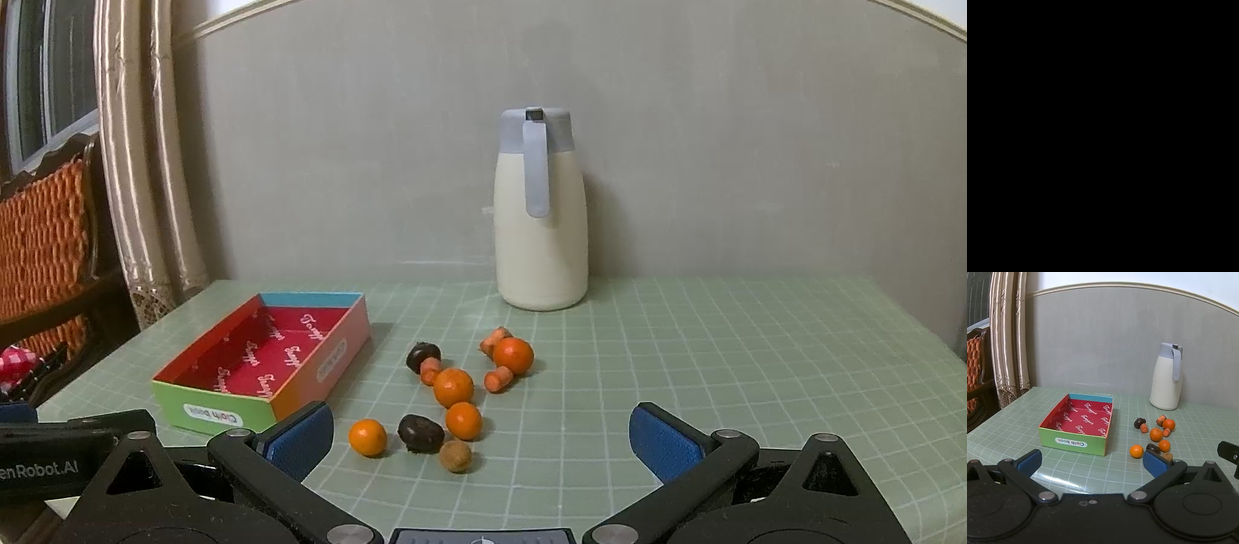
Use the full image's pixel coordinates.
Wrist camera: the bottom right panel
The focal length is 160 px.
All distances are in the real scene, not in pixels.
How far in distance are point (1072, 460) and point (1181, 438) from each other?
0.33m

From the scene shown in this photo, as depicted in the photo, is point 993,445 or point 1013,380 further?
point 1013,380

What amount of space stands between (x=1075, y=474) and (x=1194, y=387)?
2.260 ft

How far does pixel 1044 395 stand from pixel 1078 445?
0.42 metres

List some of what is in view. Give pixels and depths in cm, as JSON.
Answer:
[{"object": "white jug", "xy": [1167, 376], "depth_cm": 54.5}]

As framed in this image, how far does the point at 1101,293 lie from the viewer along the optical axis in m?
0.59

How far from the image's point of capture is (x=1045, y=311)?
658 millimetres

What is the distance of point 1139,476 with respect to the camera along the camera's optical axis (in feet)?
0.99

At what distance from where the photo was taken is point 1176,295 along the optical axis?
0.53m

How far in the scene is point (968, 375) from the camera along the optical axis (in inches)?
26.55

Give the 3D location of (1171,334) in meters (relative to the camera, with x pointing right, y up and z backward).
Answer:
(0.316, 0.340, -0.612)

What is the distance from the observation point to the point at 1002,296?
507 mm

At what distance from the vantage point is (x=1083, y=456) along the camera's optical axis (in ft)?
1.15

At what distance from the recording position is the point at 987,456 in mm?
307

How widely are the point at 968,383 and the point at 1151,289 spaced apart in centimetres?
112.9

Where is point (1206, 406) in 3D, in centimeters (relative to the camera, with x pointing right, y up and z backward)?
(52.4, 1.1, -66.7)

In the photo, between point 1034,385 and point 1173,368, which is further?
point 1034,385

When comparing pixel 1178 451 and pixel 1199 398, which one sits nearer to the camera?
pixel 1178 451
